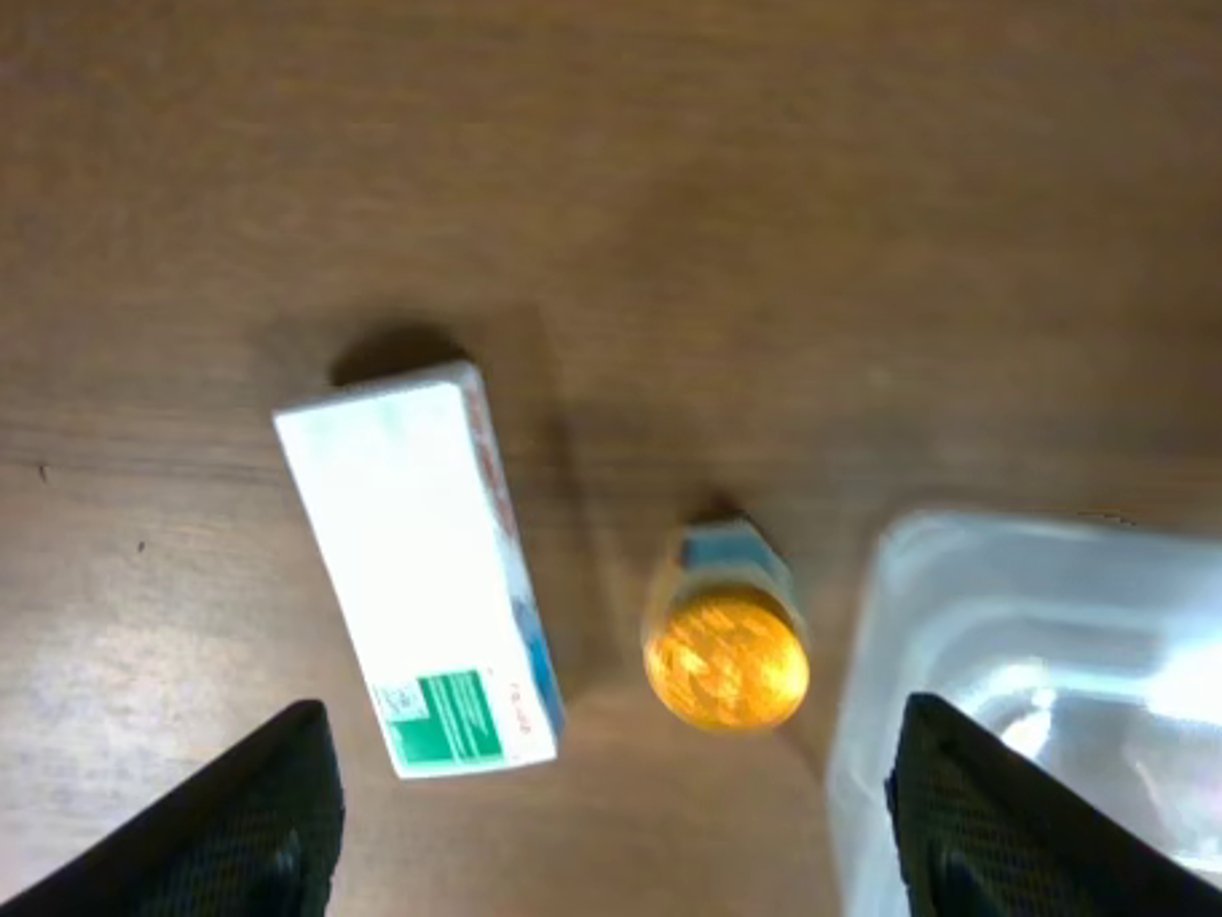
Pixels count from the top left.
The box at pixel (392, 443) is placed, relative to the gold lid, to the left in this shot.
In this shot, the vertical image direction of the gold lid with respect to the box at pixel (392, 443) is down.
